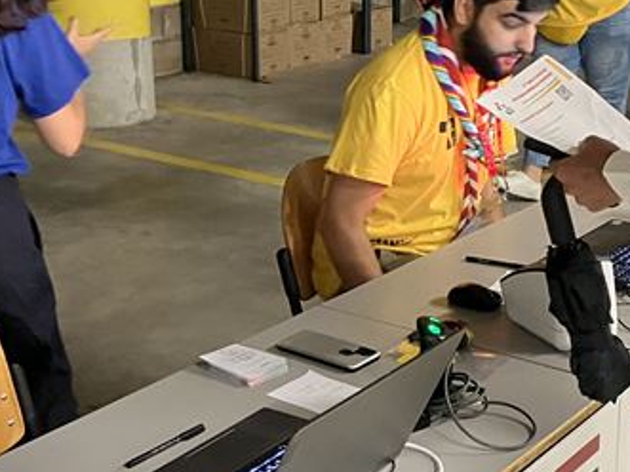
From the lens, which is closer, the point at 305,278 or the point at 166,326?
the point at 305,278

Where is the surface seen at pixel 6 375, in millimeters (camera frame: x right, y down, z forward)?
(-534, 243, 2201)

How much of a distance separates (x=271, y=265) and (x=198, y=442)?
2958 mm

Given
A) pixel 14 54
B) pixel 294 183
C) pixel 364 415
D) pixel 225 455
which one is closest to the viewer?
pixel 364 415

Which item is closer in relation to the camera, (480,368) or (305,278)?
(480,368)

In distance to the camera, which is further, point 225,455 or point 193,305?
point 193,305

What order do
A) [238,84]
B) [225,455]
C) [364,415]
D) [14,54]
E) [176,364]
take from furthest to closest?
1. [238,84]
2. [176,364]
3. [14,54]
4. [225,455]
5. [364,415]

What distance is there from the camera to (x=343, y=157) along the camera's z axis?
269 centimetres

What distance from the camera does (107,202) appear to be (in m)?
5.69

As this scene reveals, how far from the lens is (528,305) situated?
2.25 meters

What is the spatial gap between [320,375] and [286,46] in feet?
21.4

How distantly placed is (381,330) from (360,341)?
0.07m

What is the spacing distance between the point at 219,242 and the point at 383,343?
9.61ft

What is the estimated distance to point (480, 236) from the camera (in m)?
2.84

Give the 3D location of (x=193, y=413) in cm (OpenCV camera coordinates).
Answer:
(-19, 28, 199)

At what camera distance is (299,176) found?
293 centimetres

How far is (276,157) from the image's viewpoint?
642 centimetres

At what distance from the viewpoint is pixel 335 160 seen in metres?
2.70

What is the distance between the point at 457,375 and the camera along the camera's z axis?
206 centimetres

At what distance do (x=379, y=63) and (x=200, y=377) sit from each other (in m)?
0.93

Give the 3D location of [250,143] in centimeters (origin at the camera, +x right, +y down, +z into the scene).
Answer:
(-34, -50, 669)

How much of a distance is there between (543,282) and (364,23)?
720 cm

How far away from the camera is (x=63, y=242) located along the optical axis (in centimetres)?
516
